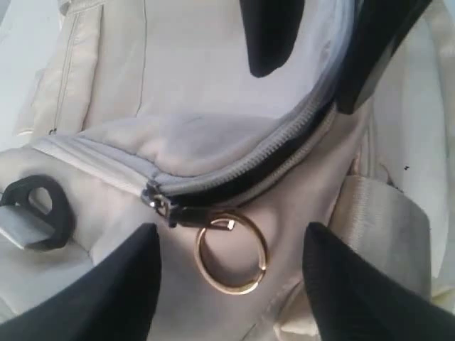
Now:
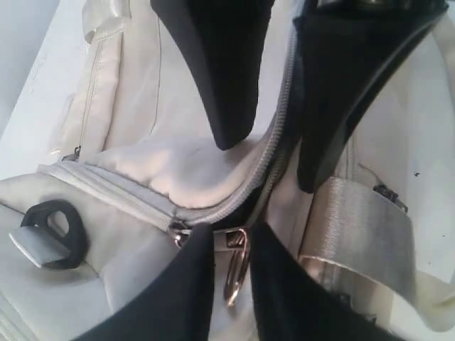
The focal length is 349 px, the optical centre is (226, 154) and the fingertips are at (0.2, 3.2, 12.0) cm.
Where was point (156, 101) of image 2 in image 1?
[141, 83]
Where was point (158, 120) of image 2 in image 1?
[144, 103]
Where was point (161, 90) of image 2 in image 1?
[147, 71]
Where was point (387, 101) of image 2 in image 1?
[387, 90]
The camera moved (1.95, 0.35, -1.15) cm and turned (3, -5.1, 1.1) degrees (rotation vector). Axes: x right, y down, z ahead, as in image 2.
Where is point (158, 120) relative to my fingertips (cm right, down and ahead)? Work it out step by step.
Same point in image 1: (144, 103)
Lens distortion: small
Without the rotation = (144, 103) rotated by (-3, 5.1, -1.1) degrees = (176, 123)
Parallax in x = 176 − 158 = 18 px
Pixels from centre = 176 − 226 = -50 px
Depth = (focal length × move right − pixels from centre × move ahead) / parallax = (349 × 1.95 − (-50) × (-1.15)) / 18 = (680.55 − 57.5) / 18 = 623.05 / 18 = 34.6 cm
Right of the camera = (x − centre x) × depth / focal length = (158 − 226) × 34.6 / 349 = -6.7 cm
Down from the camera = (y − centre y) × depth / focal length = (120 − 154) × 34.6 / 349 = -3.4 cm
Offset = (right, down, depth) − fingertips = (-6.7, -3.4, 34.6) − (0.2, 3.2, 12.0) = (-6.9, -6.6, 22.6) cm
Between the fingers? no
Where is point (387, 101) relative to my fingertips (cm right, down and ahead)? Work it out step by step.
Same point in image 1: (387, 90)
Lens distortion: small
Without the rotation = (387, 90) rotated by (-3, 5.1, -1.1) degrees = (424, 103)
Parallax in x = 424 − 387 = 37 px
Pixels from centre = 424 − 226 = 198 px
Depth = (focal length × move right − pixels from centre × move ahead) / parallax = (349 × 1.95 − 198 × (-1.15)) / 37 = (680.55 − (-227.7)) / 37 = 908.25 / 37 = 24.5 cm
Right of the camera ≈ 11.2 cm
Down from the camera ≈ -3.7 cm
Offset = (right, down, depth) − fingertips = (11.2, -3.7, 24.5) − (0.2, 3.2, 12.0) = (11.0, -6.9, 12.5) cm
Between the fingers? no
